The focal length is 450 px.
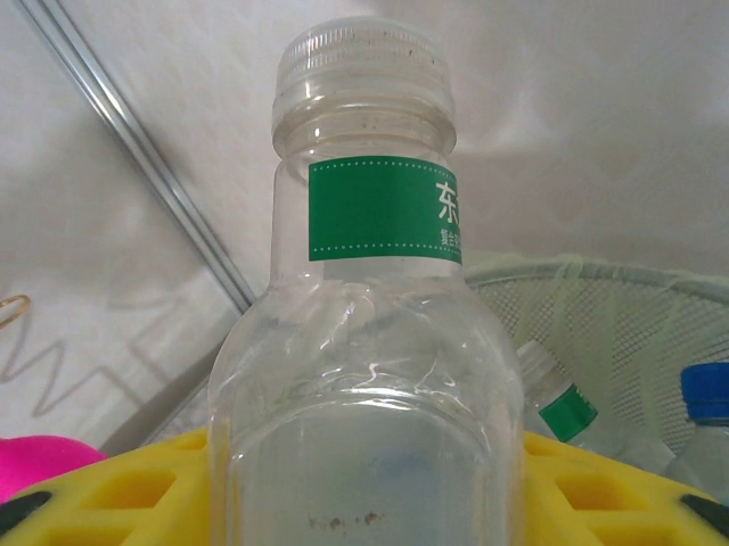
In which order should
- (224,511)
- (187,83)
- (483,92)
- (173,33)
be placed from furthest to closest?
(187,83), (173,33), (483,92), (224,511)

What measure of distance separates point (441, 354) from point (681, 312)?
0.630 ft

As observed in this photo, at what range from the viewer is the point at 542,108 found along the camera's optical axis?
26.3 cm

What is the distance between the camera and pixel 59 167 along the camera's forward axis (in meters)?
0.566

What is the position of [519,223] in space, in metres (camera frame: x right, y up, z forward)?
(0.115, 0.039, 0.332)

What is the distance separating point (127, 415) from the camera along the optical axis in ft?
2.263

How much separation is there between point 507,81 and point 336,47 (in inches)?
8.38

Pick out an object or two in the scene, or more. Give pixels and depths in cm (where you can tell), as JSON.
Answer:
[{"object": "blue cap", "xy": [706, 393], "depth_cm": 18.3}, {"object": "green cap", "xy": [567, 412], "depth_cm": 22.0}, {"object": "clear green-label bottle", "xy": [365, 340]}]

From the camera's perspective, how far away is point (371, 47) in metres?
0.084

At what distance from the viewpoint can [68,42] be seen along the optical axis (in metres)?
0.536

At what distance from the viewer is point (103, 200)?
611 millimetres

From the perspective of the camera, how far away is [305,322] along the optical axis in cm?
7.3

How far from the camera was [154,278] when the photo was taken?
2.251 ft

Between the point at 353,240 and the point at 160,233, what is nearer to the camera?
the point at 353,240

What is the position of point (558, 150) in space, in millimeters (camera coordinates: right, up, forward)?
(120, 78, 275)

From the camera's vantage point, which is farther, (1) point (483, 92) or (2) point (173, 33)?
(2) point (173, 33)

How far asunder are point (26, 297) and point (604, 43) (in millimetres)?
662

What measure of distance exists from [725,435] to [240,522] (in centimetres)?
20.5
